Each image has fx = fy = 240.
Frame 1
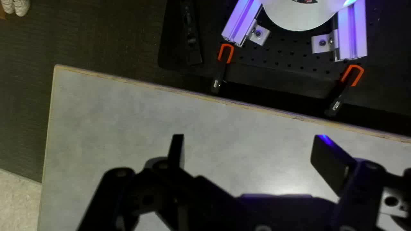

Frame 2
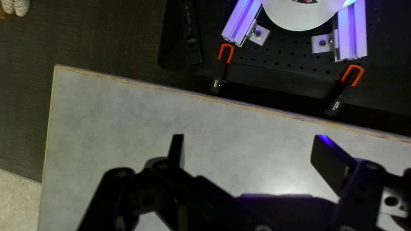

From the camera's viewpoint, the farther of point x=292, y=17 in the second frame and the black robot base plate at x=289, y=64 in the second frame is the black robot base plate at x=289, y=64 in the second frame.
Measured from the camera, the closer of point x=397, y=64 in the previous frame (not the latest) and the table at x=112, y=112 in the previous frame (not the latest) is point x=397, y=64 in the previous frame (not the latest).
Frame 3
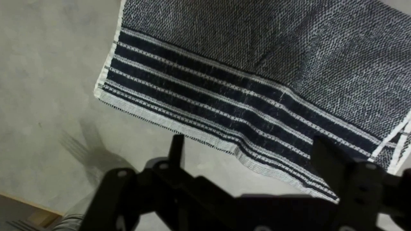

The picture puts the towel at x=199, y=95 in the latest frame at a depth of 341 millimetres.
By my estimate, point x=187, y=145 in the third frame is 364 millimetres from the camera.
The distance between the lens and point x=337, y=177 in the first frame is 132 millimetres.
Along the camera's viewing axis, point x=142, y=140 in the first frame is 592 millimetres out.
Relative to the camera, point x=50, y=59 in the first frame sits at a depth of 1608 millimetres.
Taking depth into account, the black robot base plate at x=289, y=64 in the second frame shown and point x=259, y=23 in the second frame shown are 108 millimetres apart.
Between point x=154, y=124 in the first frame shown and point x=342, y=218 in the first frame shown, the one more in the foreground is point x=342, y=218 in the first frame shown.
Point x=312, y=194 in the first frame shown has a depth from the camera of 508 millimetres.
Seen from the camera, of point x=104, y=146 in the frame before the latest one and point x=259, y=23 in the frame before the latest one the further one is point x=104, y=146 in the frame before the latest one.
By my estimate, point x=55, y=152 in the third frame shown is 407 millimetres from the camera.
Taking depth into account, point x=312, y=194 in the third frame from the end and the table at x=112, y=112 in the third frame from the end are 510 millimetres apart.
